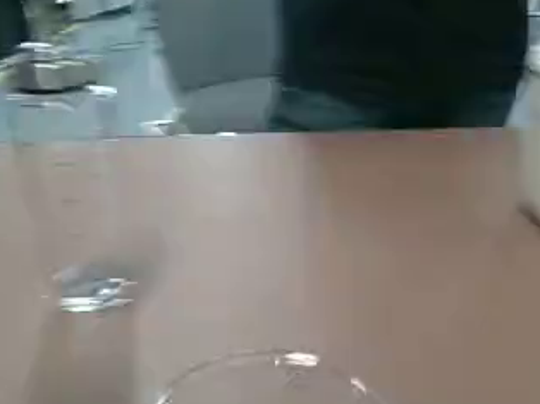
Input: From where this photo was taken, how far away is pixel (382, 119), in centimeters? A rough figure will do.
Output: 91
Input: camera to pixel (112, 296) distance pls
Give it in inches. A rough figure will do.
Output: 18
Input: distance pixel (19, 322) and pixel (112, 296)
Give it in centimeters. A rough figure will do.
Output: 6
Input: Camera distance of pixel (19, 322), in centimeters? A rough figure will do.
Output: 45
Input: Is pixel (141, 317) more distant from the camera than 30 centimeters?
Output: yes
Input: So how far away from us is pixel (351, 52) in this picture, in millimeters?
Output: 893
